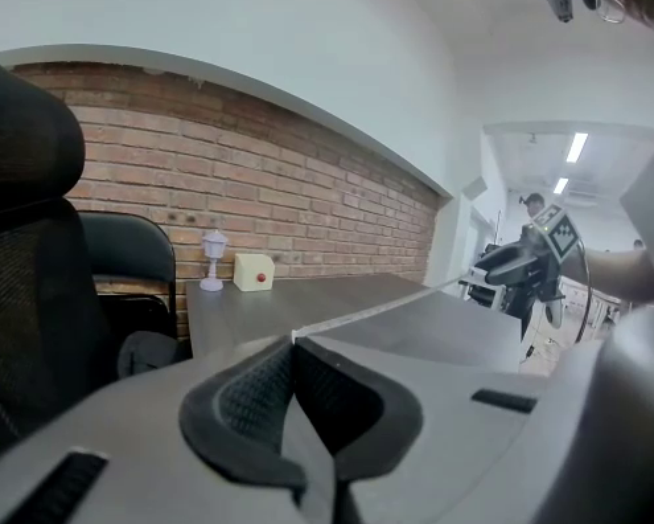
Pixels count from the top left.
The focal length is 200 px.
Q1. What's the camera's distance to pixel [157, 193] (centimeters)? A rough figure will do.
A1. 46 cm

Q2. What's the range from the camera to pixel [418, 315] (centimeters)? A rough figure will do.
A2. 71 cm

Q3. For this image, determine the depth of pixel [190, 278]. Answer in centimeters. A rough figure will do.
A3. 59 cm

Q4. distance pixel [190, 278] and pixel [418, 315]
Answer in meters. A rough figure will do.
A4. 0.82 m

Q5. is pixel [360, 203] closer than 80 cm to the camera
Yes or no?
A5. no

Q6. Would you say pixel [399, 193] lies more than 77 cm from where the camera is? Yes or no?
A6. yes

